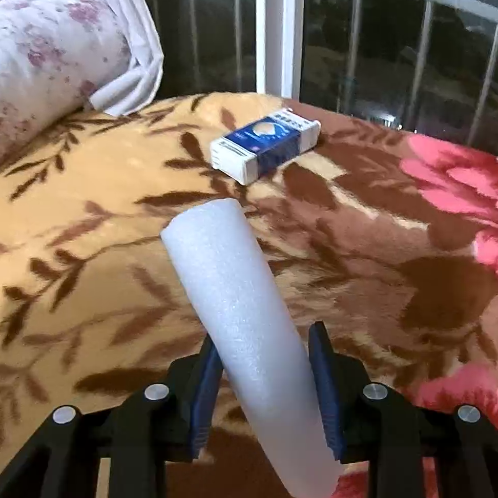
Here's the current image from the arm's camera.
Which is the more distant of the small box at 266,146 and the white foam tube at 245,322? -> The small box.
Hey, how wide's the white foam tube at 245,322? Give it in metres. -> Approximately 0.028 metres.
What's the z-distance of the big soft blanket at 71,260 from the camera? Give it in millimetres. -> Approximately 244 millimetres.
